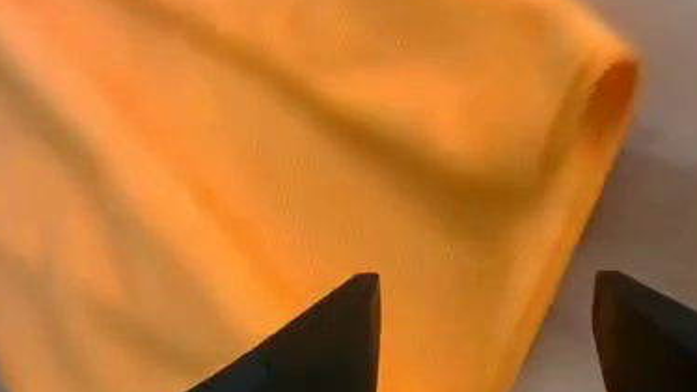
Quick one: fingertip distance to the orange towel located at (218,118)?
About 14.2 cm.
